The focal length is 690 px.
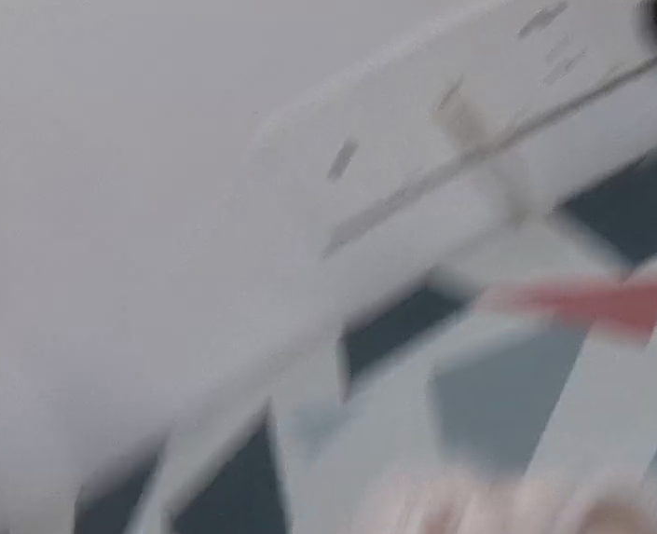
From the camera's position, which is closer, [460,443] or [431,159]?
[460,443]

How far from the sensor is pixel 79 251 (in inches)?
19.35

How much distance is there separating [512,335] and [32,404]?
1.260 feet

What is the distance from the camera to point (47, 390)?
1.740ft

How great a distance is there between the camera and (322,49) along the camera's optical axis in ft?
1.49

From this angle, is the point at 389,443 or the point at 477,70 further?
the point at 477,70

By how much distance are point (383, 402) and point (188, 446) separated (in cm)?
16.7

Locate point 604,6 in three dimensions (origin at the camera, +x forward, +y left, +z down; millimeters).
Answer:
(449, -187, -194)

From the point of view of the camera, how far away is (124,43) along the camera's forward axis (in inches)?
17.32

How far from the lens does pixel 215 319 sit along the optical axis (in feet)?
1.71

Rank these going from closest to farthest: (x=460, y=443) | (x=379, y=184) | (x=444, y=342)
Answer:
(x=460, y=443) < (x=444, y=342) < (x=379, y=184)

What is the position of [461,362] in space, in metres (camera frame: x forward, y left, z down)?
(0.404, -0.078, 0.055)

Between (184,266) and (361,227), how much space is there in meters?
0.13

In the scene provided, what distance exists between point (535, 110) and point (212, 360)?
0.30 metres

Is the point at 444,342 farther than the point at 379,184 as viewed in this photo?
No

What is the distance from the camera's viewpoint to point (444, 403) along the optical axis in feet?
1.25

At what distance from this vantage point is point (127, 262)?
19.60 inches

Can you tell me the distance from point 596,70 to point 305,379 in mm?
305

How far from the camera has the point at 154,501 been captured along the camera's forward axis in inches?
18.20

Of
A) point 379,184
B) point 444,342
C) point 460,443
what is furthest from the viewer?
point 379,184

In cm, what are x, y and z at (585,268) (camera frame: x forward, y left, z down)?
(41.2, -15.7, -0.2)

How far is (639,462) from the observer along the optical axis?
27.7 centimetres

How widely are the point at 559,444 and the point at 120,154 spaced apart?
0.34 m
